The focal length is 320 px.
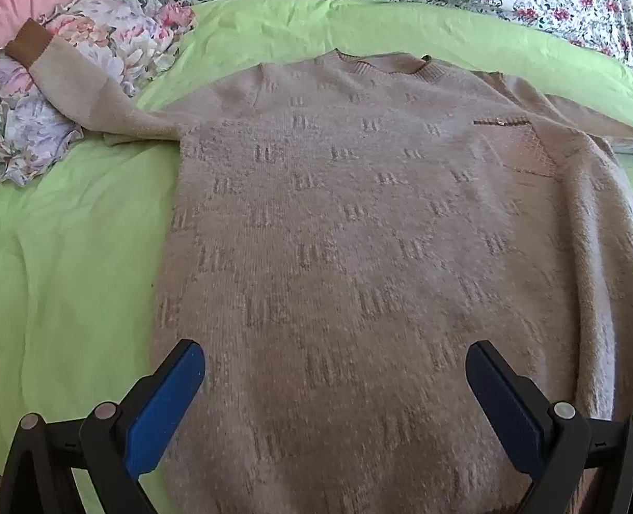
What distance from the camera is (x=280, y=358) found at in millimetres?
162

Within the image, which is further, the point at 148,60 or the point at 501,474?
the point at 148,60

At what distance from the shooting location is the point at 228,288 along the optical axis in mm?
188

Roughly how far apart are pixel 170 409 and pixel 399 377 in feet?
0.370

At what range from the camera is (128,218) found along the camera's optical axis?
0.237 meters

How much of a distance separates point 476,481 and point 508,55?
649 mm

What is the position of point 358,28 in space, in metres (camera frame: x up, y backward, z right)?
(0.403, -0.456, 0.069)

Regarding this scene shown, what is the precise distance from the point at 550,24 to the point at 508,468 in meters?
0.778

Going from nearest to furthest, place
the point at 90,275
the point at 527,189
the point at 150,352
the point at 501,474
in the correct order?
the point at 501,474
the point at 150,352
the point at 90,275
the point at 527,189

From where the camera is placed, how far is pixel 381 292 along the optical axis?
0.184 m

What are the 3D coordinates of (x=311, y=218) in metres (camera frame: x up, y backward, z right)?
(0.027, -0.222, -0.004)

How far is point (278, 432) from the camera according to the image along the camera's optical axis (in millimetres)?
139

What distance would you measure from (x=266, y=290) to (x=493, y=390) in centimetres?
13.7

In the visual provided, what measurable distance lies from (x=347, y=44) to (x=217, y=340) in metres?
0.493

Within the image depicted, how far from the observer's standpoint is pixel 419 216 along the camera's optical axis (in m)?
0.220

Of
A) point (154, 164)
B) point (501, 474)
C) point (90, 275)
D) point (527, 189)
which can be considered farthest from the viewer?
point (154, 164)

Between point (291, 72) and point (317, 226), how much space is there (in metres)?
0.268

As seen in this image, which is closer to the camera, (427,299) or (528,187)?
(427,299)

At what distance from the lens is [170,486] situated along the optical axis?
11.9 centimetres

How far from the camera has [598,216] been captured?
0.623 ft

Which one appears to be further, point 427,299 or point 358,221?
point 358,221

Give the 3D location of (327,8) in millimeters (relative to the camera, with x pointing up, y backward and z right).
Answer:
(456, -458, 12)

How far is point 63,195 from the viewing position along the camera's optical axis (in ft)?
0.863
